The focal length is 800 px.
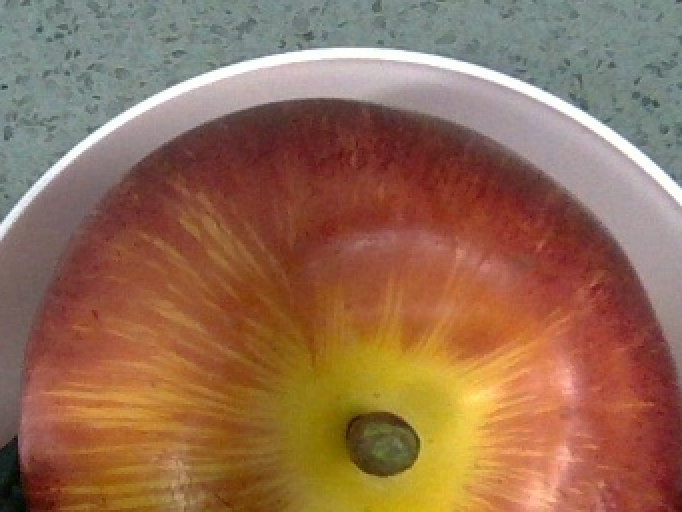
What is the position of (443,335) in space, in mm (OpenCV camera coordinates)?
(10, 8, 77)

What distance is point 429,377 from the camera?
3.04 inches

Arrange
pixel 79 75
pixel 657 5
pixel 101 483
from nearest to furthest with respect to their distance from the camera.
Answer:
pixel 101 483, pixel 79 75, pixel 657 5

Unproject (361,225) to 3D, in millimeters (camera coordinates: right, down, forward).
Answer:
(2, -3, 77)

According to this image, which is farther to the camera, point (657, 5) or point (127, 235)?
point (657, 5)

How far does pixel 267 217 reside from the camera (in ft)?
0.25

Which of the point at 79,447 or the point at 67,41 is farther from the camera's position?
the point at 67,41

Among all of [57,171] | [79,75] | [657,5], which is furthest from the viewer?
[657,5]

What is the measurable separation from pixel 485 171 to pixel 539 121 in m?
0.04

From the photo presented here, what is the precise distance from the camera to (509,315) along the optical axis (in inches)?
3.08

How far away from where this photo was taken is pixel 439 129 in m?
0.09

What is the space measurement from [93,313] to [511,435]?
0.04 metres

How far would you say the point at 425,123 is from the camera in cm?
8.7

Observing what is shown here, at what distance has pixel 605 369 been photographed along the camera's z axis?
79 mm

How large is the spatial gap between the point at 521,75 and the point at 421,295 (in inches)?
4.38

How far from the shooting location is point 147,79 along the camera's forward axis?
0.544ft

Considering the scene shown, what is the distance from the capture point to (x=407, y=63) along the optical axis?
118mm

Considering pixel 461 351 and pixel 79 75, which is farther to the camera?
pixel 79 75

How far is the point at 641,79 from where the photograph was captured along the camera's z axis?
7.10 inches

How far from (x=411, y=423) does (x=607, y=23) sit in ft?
0.45

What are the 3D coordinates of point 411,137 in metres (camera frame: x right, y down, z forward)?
(0.007, -0.012, 0.084)

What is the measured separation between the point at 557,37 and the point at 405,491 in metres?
0.13

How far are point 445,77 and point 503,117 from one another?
10 mm
